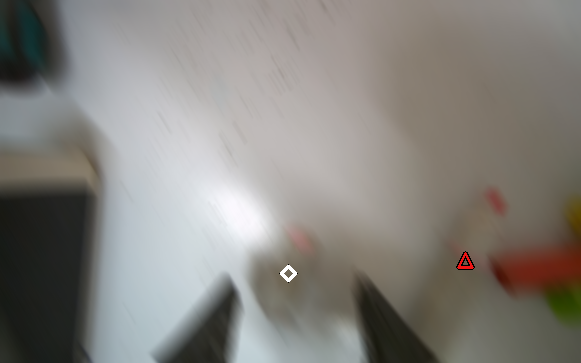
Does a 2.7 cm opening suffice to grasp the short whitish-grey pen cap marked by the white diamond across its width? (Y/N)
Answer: Y.
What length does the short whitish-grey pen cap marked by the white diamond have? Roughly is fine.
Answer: 4 cm.
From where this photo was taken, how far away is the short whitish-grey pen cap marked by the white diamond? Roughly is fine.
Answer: 10 cm.
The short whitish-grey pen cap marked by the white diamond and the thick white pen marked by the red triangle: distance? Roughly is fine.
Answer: 8 cm.
